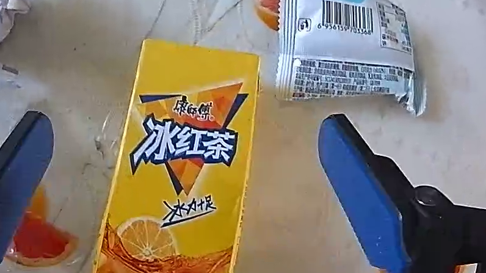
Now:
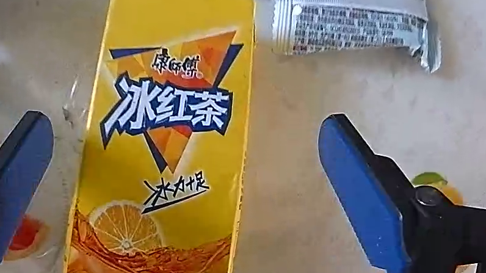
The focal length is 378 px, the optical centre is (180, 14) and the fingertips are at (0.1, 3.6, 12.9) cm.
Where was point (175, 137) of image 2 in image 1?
[190, 167]
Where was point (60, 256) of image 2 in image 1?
[89, 262]
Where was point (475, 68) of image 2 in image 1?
[461, 111]
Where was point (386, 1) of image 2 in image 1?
[375, 55]
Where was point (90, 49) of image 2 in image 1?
[120, 92]
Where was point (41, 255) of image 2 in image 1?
[70, 263]
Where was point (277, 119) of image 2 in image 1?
[278, 153]
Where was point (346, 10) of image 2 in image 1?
[339, 63]
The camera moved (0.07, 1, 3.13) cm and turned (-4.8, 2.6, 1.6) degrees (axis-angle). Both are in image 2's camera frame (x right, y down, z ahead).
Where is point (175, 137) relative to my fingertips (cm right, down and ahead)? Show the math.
Same point in image 1: (190, 167)
Lens distortion: small
With the camera's turn undone = (190, 167) rotated by (4.8, -2.6, -1.6) degrees = (177, 131)
Shift in y = 131 - 137 = -6 px, too small to triangulate
Depth ≈ 12.1 cm
Right of the camera ≈ -0.2 cm
Down from the camera ≈ 4.1 cm
Offset = (right, down, depth) - fingertips = (-0.2, 4.1, 12.1) - (0.1, 3.6, 12.9) = (-0.3, 0.5, -0.8) cm
Between the fingers? yes
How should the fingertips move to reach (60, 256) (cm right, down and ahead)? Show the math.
Same point in image 1: (89, 262)
Lens distortion: too large to triangulate
Depth ≈ 13.5 cm
Right of the camera ≈ -5.3 cm
Down from the camera ≈ 10.7 cm
Offset = (right, down, depth) - fingertips = (-5.3, 10.7, 13.5) - (0.1, 3.6, 12.9) = (-5.4, 7.1, 0.6) cm
Between the fingers? no
